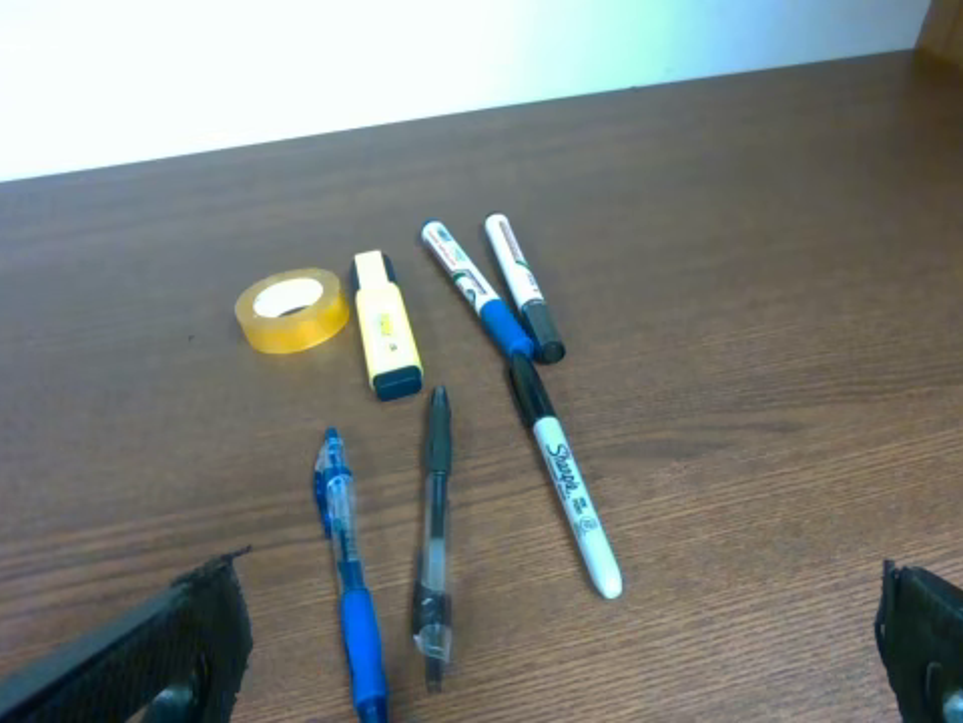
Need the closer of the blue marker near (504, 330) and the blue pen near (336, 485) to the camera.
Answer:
the blue pen
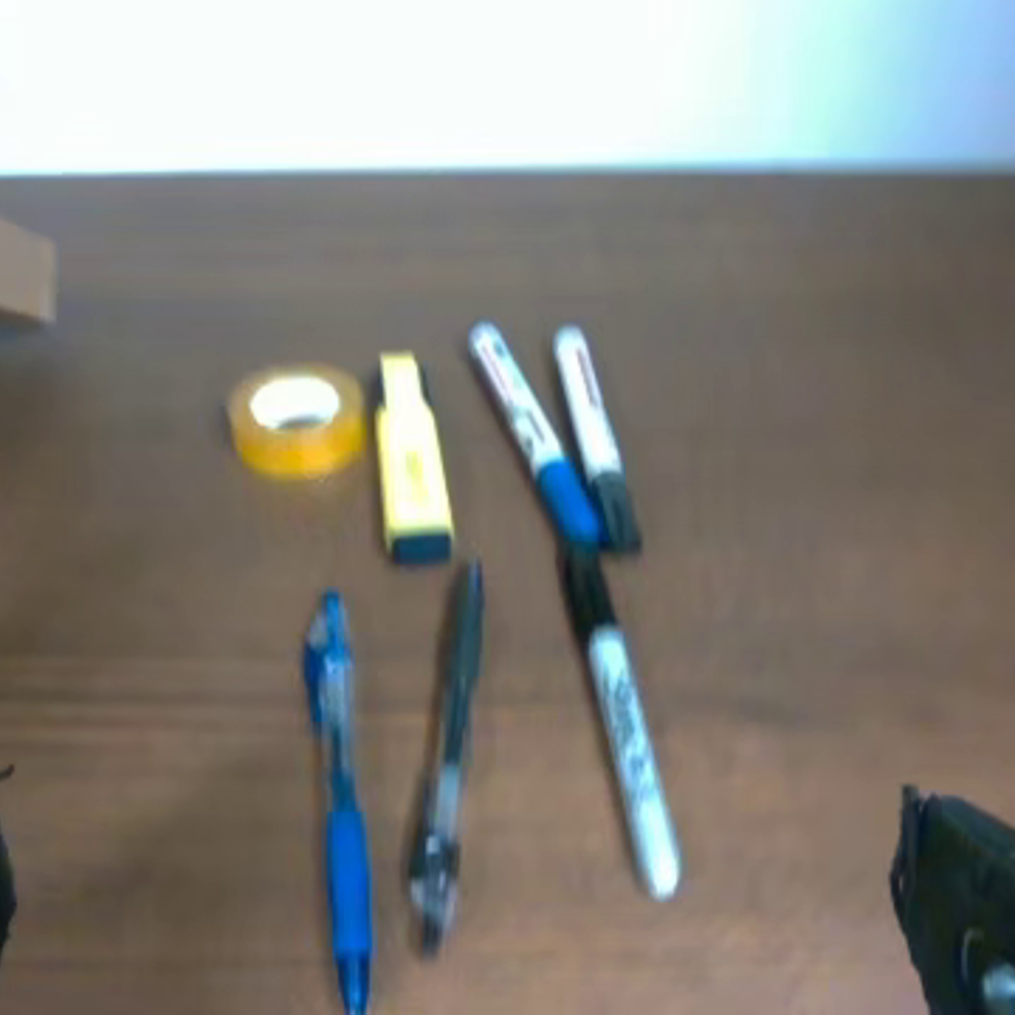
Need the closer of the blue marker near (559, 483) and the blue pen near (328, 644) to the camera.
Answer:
the blue pen
